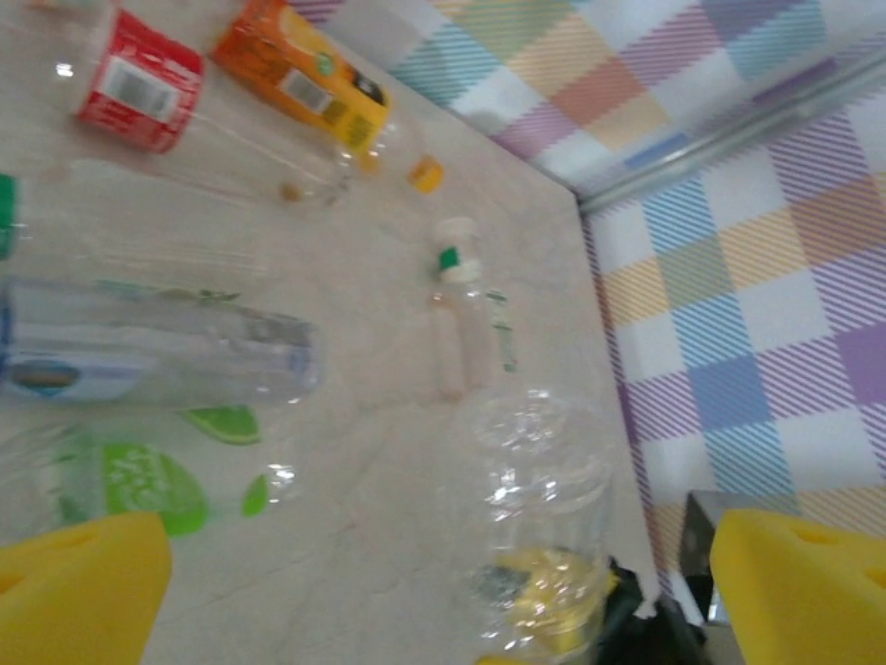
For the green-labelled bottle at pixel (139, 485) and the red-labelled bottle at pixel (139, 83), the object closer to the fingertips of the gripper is the green-labelled bottle.
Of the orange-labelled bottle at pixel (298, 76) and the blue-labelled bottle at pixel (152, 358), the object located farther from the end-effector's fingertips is the orange-labelled bottle.
